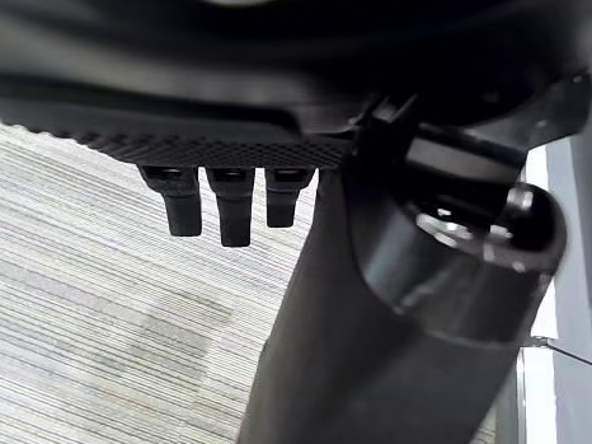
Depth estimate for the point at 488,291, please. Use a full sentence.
The distance between the lens and the point at 488,291 is 6.1 cm.

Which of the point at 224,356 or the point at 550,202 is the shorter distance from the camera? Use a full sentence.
Of the point at 550,202 and the point at 224,356, the one nearer the lens is the point at 550,202.

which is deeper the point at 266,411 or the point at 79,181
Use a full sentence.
Depth comparison of the point at 266,411 and the point at 79,181: the farther is the point at 79,181.

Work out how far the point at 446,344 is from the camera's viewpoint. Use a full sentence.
The distance between the camera and the point at 446,344 comes out to 6.5 cm.

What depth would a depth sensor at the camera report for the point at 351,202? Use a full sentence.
In camera coordinates, the point at 351,202 has a depth of 7.2 cm.

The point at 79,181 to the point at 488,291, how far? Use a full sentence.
The straight-line distance between the point at 79,181 and the point at 488,291 is 67.6 cm.

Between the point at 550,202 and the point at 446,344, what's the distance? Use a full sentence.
The vector from the point at 550,202 to the point at 446,344 has a length of 3.1 cm.

